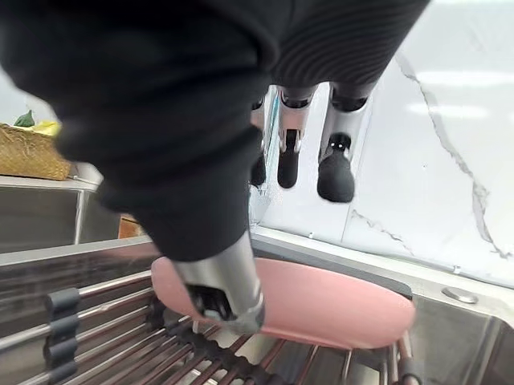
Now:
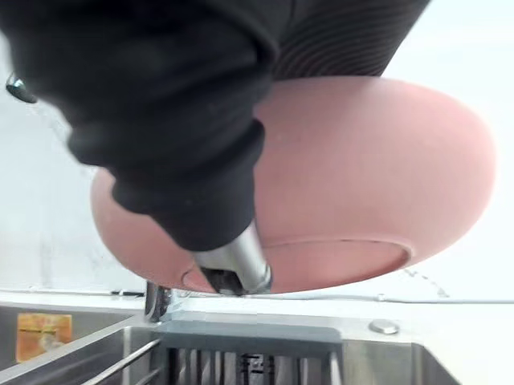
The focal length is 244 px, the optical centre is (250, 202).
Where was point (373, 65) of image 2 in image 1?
on the gripper
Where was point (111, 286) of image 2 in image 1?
hidden
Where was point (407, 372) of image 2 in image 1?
[479, 341]
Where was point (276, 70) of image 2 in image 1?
on the gripper
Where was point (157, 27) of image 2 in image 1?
on the gripper
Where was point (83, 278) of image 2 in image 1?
hidden
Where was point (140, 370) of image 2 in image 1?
hidden
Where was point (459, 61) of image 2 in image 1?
out of view
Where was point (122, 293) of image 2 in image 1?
hidden
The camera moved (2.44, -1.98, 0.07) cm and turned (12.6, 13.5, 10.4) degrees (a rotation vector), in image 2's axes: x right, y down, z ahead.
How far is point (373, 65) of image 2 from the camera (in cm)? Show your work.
In image 1: it moves with the camera, so can't triangulate
Depth by eye ≈ 7.8 cm
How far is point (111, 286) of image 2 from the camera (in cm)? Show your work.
In image 1: hidden, so can't triangulate
Depth by eye ≈ 48.1 cm
